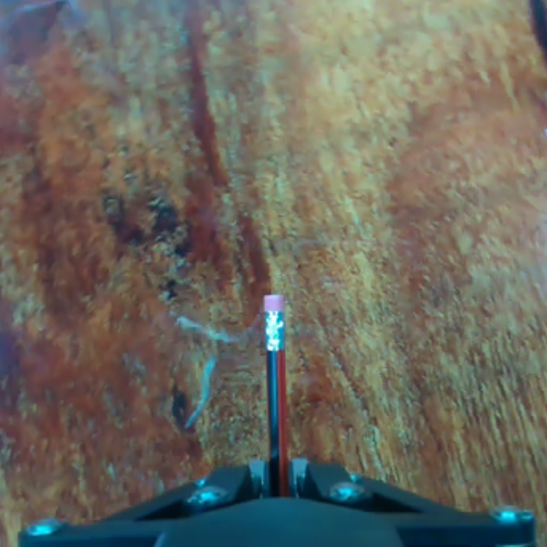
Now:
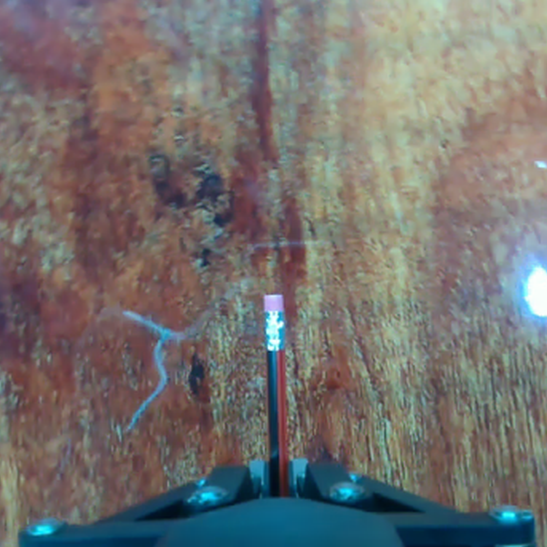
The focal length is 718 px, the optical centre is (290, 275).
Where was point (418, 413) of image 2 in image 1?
[405, 416]
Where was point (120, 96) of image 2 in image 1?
[66, 144]
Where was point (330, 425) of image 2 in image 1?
[318, 438]
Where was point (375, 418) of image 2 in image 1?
[362, 426]
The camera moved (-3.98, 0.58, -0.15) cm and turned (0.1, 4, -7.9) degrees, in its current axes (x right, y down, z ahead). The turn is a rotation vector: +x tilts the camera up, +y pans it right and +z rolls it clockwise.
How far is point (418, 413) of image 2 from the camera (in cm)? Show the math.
Match in image 1: (405, 416)
Lens distortion: small
With the camera's turn undone = (405, 416) rotated by (-0.1, -4, 7.9) degrees = (334, 427)
Disparity in x = 334 - 418 = -84 px
Pixels from centre = 334 - 290 = 44 px
Depth = (focal length · move right - pixels from centre · move ahead) / disparity = (718 · (-3.98) - 44 · (-0.15)) / (-84) = (-2857.64 - (-6.6)) / (-84) = -2851.04 / (-84) = 33.9 cm
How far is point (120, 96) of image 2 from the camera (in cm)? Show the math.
Match in image 1: (66, 144)
Lens distortion: small
With the camera's turn undone = (66, 144) rotated by (-0.1, -4, 7.9) degrees = (31, 108)
Disparity in x = 31 - 120 = -89 px
Pixels from centre = 31 - 290 = -259 px
Depth = (focal length · move right - pixels from centre · move ahead) / disparity = (718 · (-3.98) - (-259) · (-0.15)) / (-89) = (-2857.64 - 38.85) / (-89) = -2896.49 / (-89) = 32.5 cm
